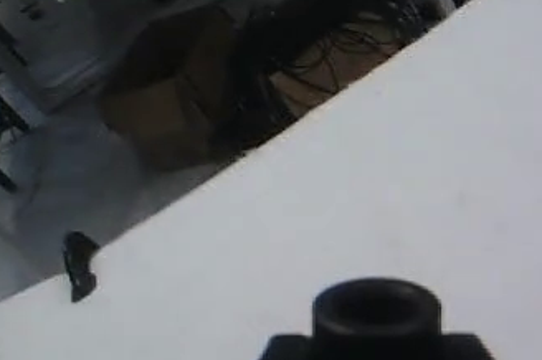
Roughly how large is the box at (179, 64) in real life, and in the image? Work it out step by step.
Real span ≈ 40.9 cm
Endpoints: (142, 158), (203, 8)
Span in pixels = √((203 - 142)² + (158 - 8)²) = 162 px
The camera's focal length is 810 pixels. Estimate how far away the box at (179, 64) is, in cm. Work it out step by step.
Depth = focal length × real span / span in pixels = 810 × 40.9 / 162 = 204.5 cm
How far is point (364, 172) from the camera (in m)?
0.592
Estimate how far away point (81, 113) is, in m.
2.522
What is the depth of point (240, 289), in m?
0.562
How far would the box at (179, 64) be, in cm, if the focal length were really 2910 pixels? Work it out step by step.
Depth = focal length × real span / span in pixels = 2910 × 40.9 / 162 = 734.7 cm
